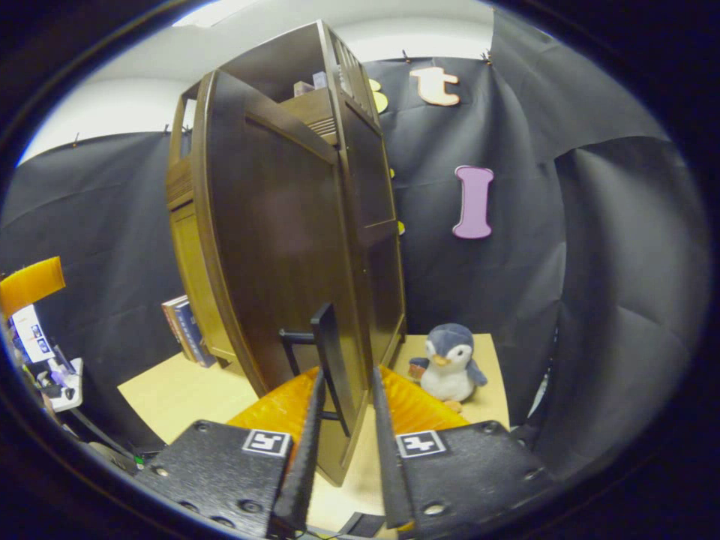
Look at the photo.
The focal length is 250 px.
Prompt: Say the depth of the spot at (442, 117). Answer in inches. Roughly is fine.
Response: around 28 in

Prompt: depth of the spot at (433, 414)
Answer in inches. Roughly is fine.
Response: around 3 in

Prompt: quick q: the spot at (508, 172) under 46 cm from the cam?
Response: no

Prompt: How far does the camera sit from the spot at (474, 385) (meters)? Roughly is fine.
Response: around 0.42 m

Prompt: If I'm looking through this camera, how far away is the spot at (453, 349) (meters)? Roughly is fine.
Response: around 0.40 m

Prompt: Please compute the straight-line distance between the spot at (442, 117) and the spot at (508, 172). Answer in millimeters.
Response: around 342 mm

